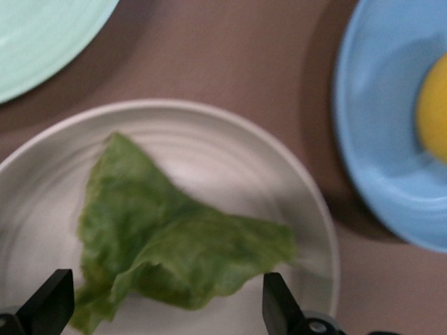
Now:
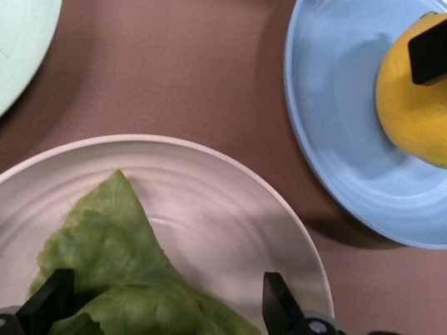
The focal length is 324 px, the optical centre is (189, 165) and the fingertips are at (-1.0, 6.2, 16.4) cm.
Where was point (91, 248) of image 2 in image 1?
[119, 212]
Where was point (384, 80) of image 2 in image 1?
[433, 85]
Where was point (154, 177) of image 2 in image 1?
[185, 143]
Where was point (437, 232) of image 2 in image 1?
[441, 236]
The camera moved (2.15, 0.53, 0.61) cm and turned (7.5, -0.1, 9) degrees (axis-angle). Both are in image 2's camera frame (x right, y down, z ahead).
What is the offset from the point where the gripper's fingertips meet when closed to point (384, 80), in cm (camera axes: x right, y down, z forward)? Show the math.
Same point in image 1: (433, 85)
Lens distortion: small
Corrected for the turn = (433, 85) rotated by (-7.5, 0.1, -9) degrees = (415, 93)
Parallax in x = 415 - 384 = 31 px
Pixels from centre = 415 - 189 = 226 px
Depth = (focal length · move right - pixels from centre · move ahead) / parallax = (324 · 2.15 - 226 · 0.61) / 31 = (696.6 - 137.86) / 31 = 558.74 / 31 = 18.0 cm
Right of the camera ≈ 11.0 cm
Down from the camera ≈ -4.8 cm
Offset = (right, down, depth) - fingertips = (11.0, -4.8, 18.0) - (-1.0, 6.2, 16.4) = (12.0, -11.0, 1.6) cm
Would closing now pinch that exact spot? no
